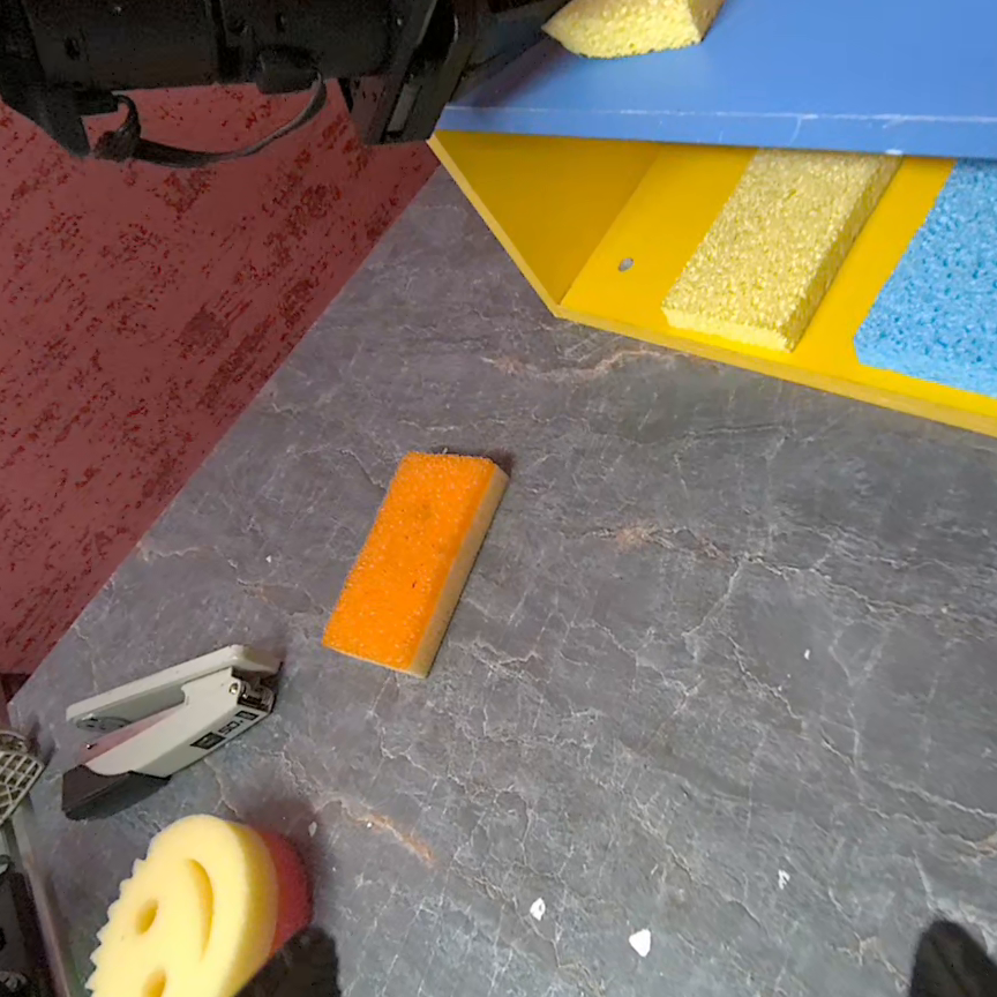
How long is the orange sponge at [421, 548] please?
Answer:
4.5 in.
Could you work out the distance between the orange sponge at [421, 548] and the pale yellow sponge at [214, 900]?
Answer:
7.1 in.
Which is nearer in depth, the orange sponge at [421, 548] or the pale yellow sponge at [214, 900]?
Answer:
The pale yellow sponge.
